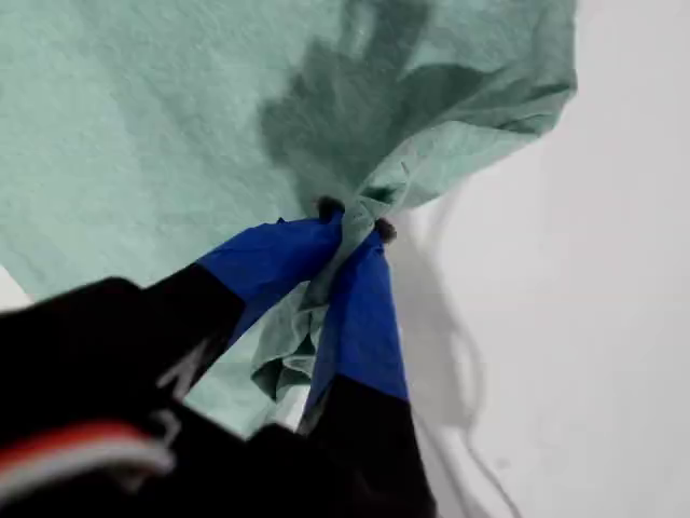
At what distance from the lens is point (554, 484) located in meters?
0.296

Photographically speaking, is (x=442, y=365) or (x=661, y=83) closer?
(x=661, y=83)

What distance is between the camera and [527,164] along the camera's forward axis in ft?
0.772

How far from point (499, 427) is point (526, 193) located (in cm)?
13.4

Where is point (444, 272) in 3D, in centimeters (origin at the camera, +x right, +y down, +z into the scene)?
(5.2, 0.7, 26.8)

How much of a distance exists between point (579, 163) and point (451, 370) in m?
0.127

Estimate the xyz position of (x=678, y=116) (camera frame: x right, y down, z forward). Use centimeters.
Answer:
(13.3, -5.6, 21.0)

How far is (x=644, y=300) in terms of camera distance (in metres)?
0.244

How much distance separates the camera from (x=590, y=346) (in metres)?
0.260

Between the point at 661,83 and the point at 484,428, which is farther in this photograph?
the point at 484,428

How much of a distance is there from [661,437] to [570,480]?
0.176ft

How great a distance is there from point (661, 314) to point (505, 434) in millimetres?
104

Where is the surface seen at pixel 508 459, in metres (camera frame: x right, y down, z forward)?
(0.094, 0.113, 0.300)

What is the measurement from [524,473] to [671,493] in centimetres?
7.2

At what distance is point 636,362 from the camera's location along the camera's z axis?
0.838 feet

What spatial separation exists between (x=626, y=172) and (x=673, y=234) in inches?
1.36

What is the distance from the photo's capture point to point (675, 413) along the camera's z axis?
25.8cm

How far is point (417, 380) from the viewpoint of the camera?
29.9 centimetres

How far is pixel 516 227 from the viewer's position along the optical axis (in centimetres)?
24.8

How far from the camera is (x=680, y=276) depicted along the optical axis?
0.769ft
